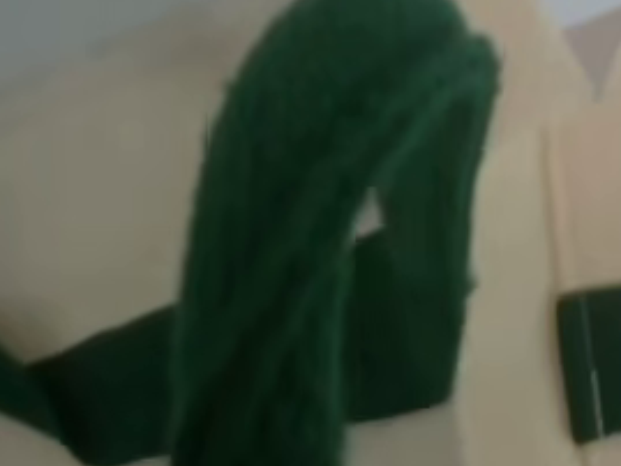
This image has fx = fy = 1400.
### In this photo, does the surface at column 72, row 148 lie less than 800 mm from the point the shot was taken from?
Yes.

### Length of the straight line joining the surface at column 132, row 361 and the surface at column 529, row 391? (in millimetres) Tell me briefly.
approx 133 mm

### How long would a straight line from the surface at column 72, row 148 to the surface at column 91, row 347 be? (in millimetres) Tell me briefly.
Around 72 mm, point to point.

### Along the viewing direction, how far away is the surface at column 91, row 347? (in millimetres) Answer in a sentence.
The camera is 446 mm from the surface at column 91, row 347.

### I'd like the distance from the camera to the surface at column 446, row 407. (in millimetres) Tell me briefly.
Roughly 455 mm from the viewpoint.

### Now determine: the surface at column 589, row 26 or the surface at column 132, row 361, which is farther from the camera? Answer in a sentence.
The surface at column 589, row 26, it's more distant.

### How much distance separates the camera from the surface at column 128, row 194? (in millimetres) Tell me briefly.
Maybe 468 mm.

